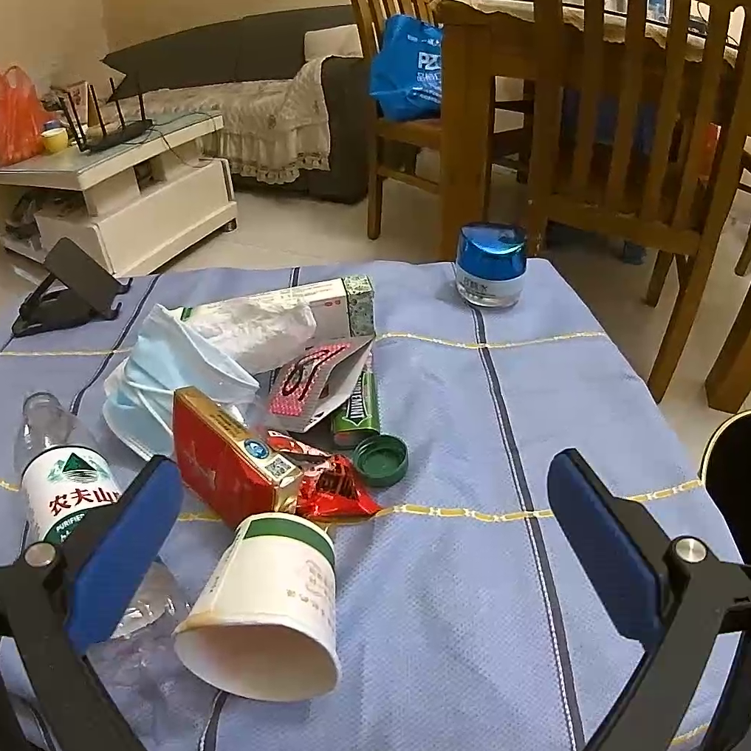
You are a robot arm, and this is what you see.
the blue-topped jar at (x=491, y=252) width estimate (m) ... 0.063
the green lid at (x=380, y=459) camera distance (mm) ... 260
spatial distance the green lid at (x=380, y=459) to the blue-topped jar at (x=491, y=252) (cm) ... 20.6
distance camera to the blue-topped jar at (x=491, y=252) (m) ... 0.373
